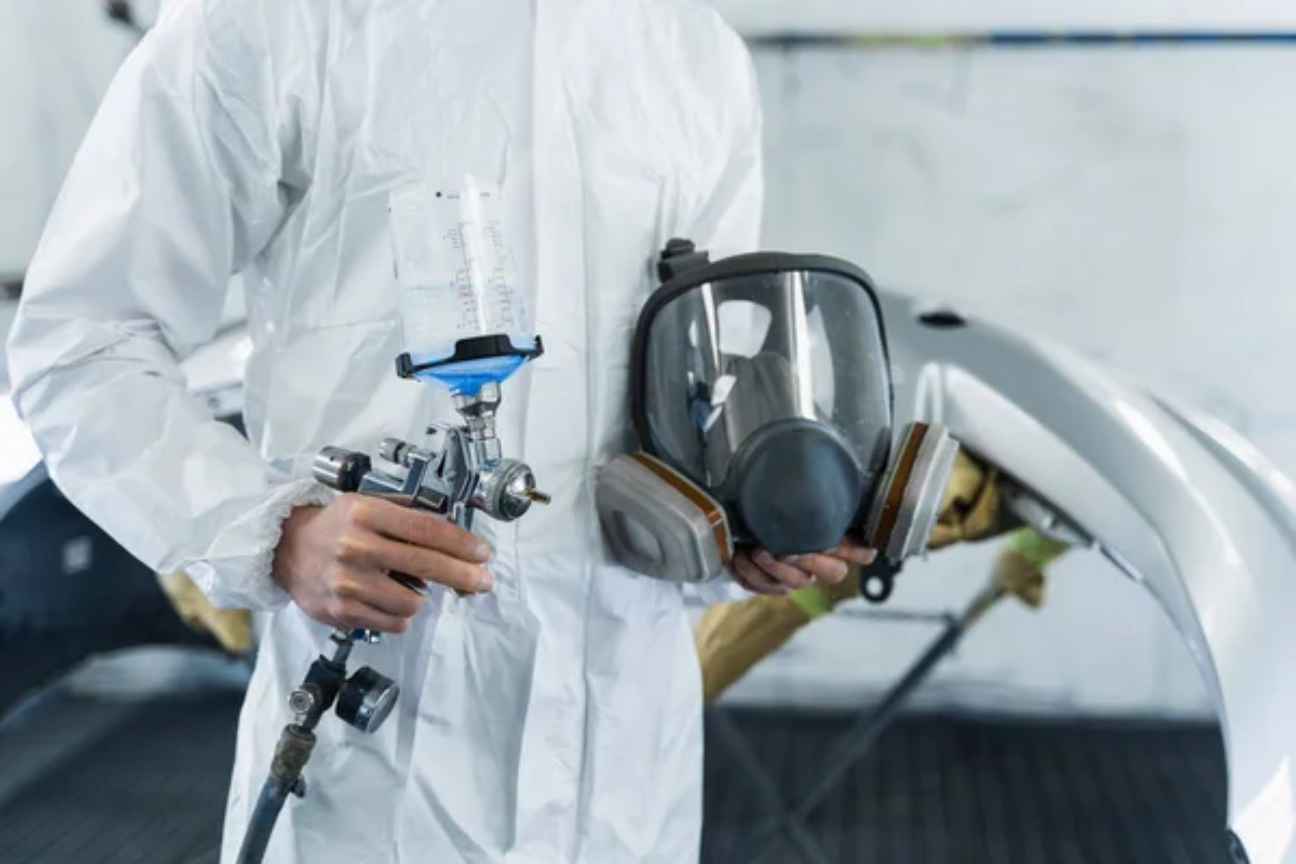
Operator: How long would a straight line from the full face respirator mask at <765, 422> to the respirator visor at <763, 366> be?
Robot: 0.041 m
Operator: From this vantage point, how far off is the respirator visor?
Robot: 1.202 m
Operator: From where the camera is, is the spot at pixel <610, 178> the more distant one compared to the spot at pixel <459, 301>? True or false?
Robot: true
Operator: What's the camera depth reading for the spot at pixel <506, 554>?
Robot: 1.179 m
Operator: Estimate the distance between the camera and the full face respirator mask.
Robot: 1.182 m
